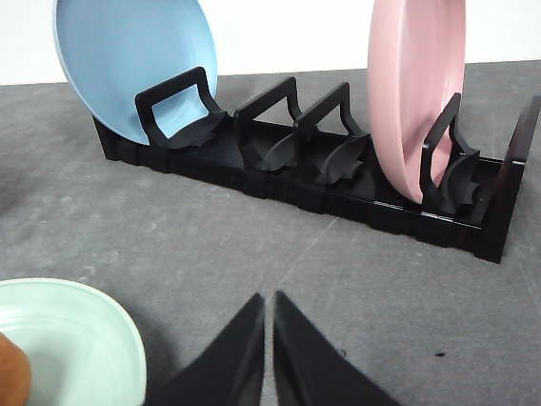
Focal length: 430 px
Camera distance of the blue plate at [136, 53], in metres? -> 0.464 m.
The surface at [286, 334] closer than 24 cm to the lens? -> Yes.
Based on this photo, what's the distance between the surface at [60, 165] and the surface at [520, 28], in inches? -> 25.7 in.
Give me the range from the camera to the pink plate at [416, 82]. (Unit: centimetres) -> 36.0 cm.
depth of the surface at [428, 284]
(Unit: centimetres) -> 28.8 cm.
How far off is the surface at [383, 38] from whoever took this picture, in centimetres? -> 24.5 cm.
